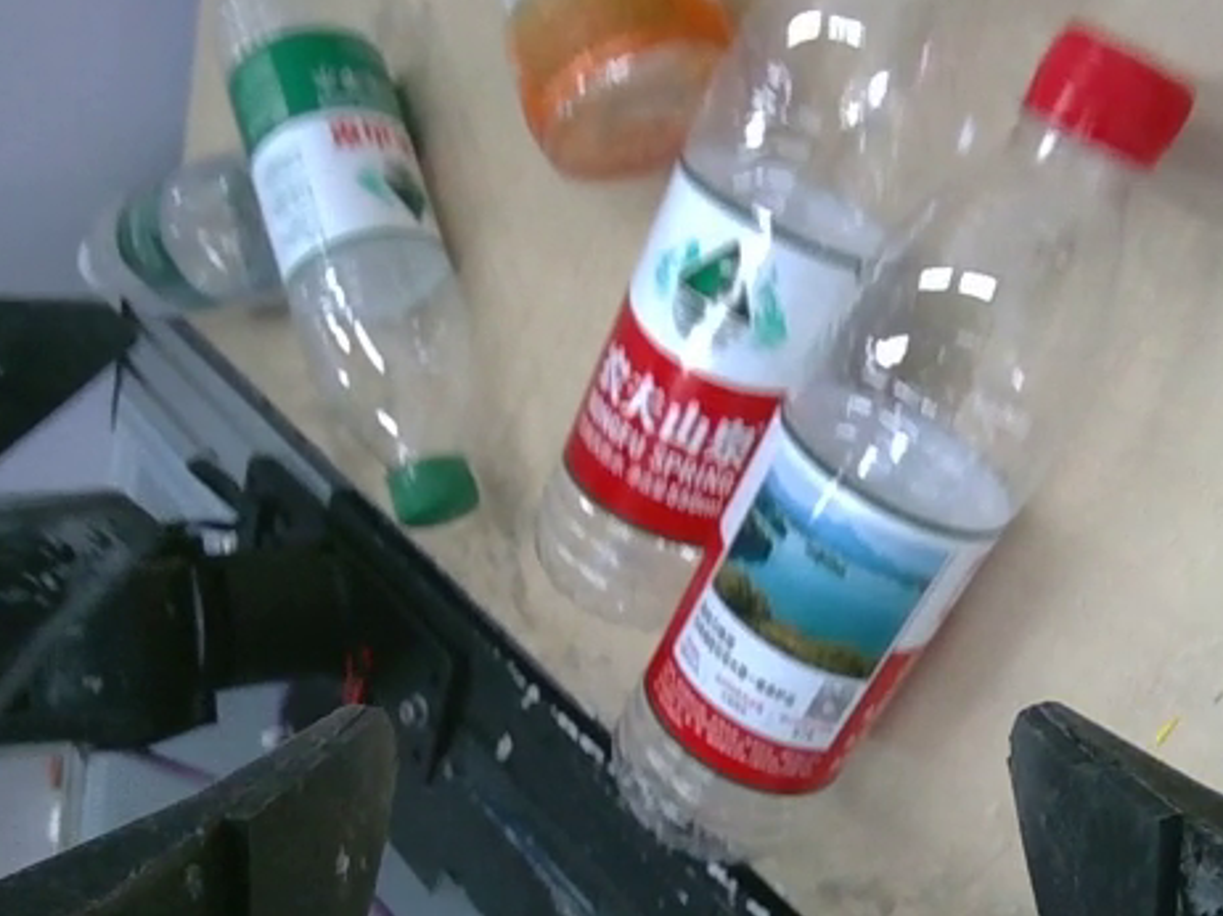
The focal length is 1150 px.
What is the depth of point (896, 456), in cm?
25.3
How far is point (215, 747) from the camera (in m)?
0.63
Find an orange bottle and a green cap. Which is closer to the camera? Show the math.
Orange bottle: at (618, 19), depth: about 29.9 cm
Green cap: at (430, 488), depth: about 41.8 cm
Depths: 29.9 < 41.8
Closer to the camera: orange bottle
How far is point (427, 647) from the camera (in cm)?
48.5
